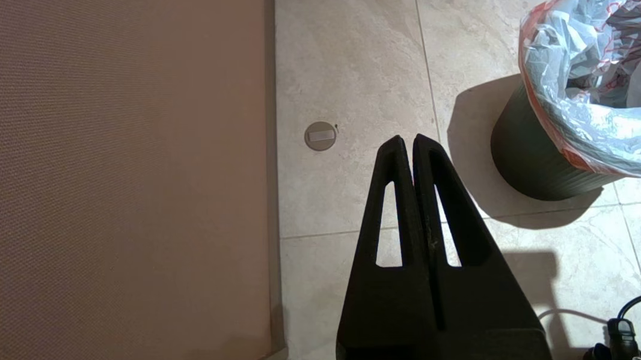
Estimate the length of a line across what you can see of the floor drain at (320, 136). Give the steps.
Physical size ≈ 5.7 cm
Endpoints: (305, 136), (335, 136)
Size in pixels = 335 − 305 = 30 px
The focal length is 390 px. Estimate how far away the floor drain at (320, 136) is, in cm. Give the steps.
Distance from the camera = focal length × physical size ÷ size in pixels = 390 × 5.7 ÷ 30 = 74.1 cm
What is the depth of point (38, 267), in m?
0.22
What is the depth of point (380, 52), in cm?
80.9
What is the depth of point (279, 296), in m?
0.61
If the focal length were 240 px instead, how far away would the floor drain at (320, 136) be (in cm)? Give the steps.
Distance from the camera = focal length × physical size ÷ size in pixels = 240 × 5.7 ÷ 30 = 45.6 cm
